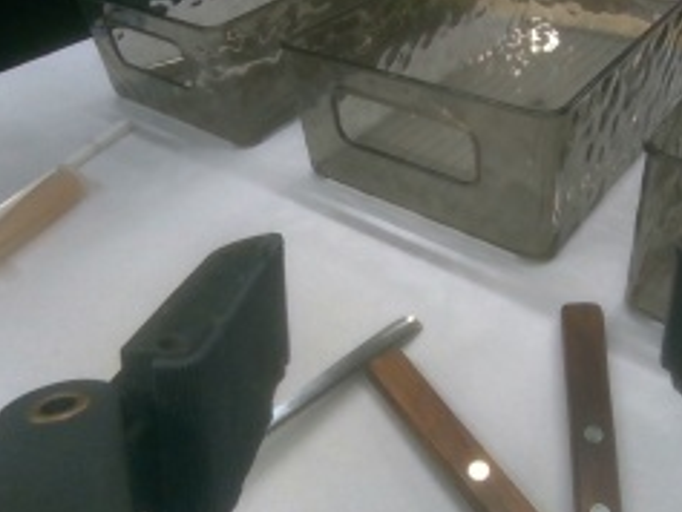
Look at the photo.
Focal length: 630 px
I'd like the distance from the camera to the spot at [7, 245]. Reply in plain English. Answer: From the viewpoint of this photo, the spot at [7, 245] is 33.8 centimeters away.
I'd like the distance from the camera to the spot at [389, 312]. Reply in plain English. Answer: From the viewpoint of this photo, the spot at [389, 312] is 26.8 centimeters away.
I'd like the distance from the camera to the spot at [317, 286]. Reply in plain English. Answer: From the viewpoint of this photo, the spot at [317, 286] is 28.6 centimeters away.
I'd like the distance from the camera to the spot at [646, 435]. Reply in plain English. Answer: From the viewpoint of this photo, the spot at [646, 435] is 20.4 centimeters away.
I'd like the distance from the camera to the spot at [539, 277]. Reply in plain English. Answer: From the viewpoint of this photo, the spot at [539, 277] is 26.7 centimeters away.
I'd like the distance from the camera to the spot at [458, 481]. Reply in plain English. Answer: From the viewpoint of this photo, the spot at [458, 481] is 19.6 centimeters away.
